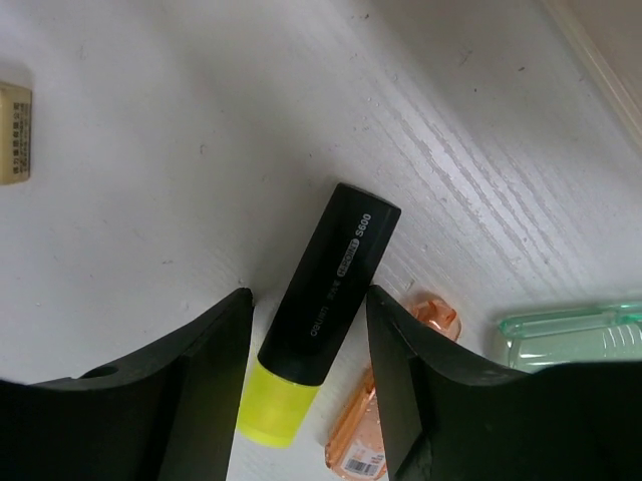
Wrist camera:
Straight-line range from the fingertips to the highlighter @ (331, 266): 0.021 metres.
